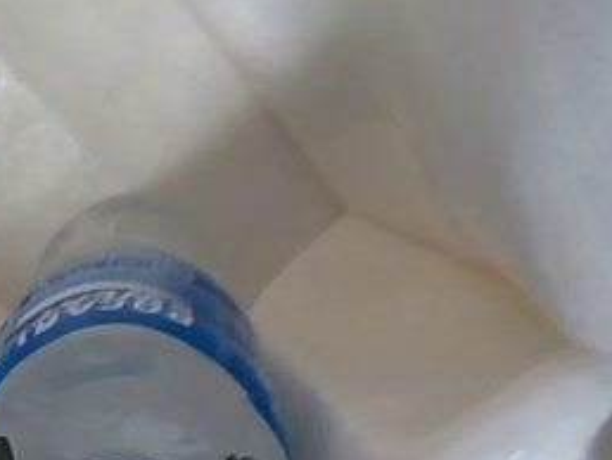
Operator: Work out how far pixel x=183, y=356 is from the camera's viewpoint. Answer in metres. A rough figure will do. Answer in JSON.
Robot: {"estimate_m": 0.15}
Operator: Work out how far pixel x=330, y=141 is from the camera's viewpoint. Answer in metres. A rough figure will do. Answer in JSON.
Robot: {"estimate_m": 0.30}
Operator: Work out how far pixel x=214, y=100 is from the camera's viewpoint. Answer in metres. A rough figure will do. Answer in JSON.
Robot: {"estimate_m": 0.31}
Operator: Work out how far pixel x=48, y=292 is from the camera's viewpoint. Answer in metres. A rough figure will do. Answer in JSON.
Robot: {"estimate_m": 0.18}
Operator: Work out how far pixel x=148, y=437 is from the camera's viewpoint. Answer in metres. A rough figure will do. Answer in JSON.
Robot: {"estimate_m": 0.14}
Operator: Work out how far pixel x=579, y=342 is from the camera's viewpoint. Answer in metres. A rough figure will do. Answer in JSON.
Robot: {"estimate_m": 0.15}
